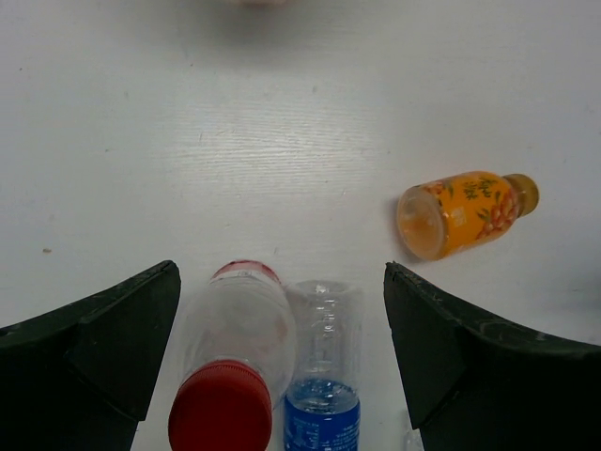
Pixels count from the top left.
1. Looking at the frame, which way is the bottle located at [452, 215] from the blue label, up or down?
Up
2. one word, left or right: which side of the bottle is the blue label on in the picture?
Left
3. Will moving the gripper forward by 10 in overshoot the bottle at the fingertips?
Yes
